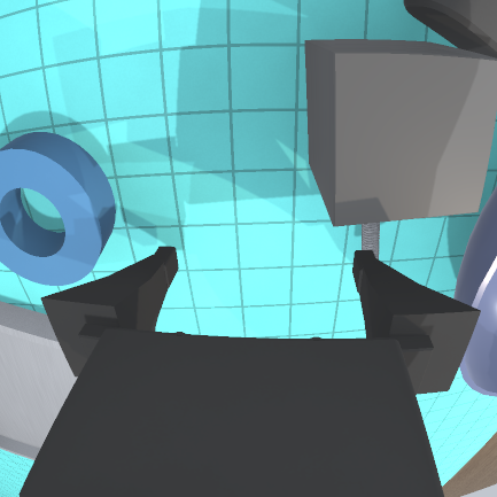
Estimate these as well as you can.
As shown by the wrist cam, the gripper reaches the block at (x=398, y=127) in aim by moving up.
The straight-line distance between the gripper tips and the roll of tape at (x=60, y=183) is eight centimetres.
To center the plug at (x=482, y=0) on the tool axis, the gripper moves six centimetres to the right and ten centimetres up.
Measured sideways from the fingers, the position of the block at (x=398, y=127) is four centimetres to the right.
